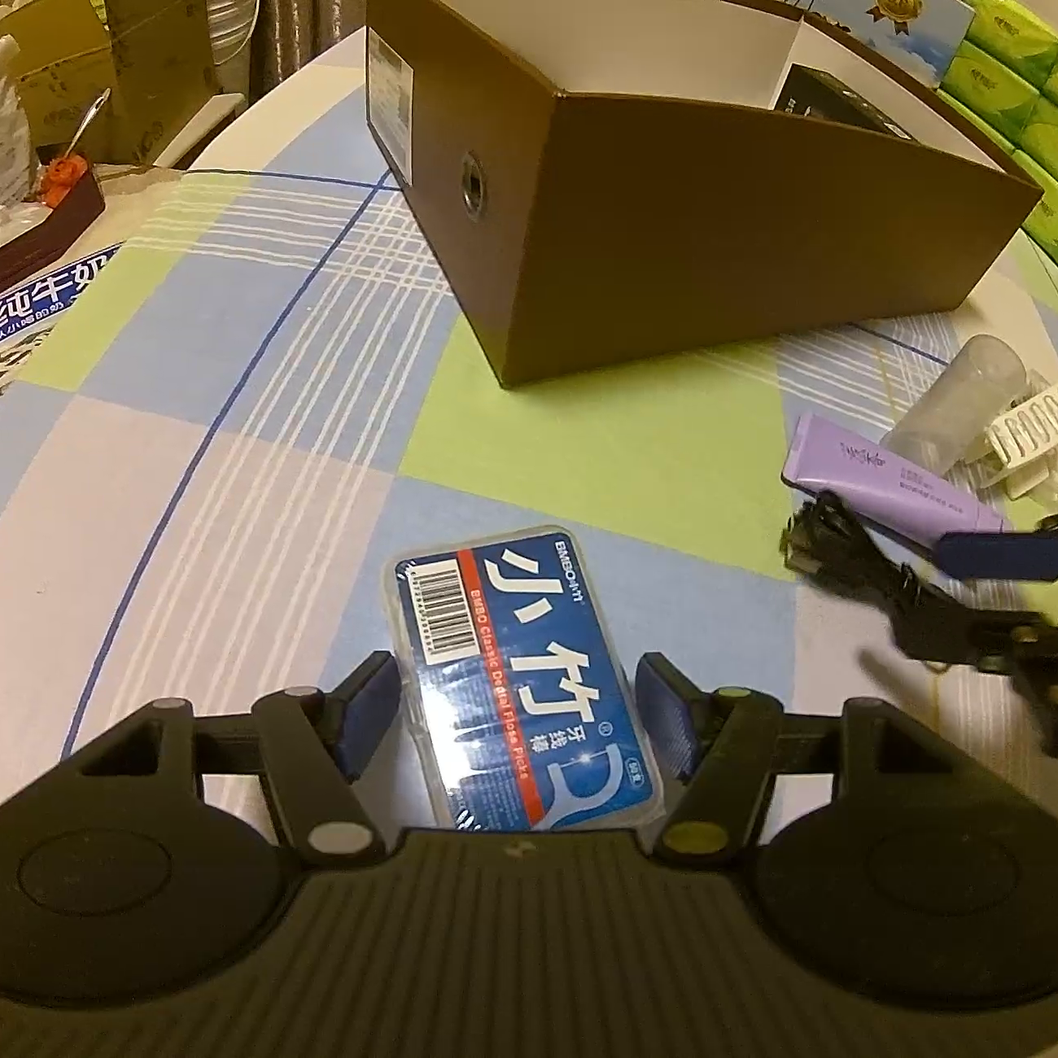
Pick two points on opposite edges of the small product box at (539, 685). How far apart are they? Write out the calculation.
True span ~ 5.0 cm
Edges: (409, 722), (618, 663)
Apparent span = sqrt((618 - 409)**2 + (722 - 663)**2) = 217 px
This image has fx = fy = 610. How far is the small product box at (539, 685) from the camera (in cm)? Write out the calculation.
Depth = focal length * true span / apparent span = 610 * 5.0 / 217 = 14.1 cm
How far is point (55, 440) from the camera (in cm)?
18.8
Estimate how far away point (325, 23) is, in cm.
108.3
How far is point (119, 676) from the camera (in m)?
0.15
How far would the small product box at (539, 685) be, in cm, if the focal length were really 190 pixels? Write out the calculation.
Depth = focal length * true span / apparent span = 190 * 5.0 / 217 = 4.4 cm
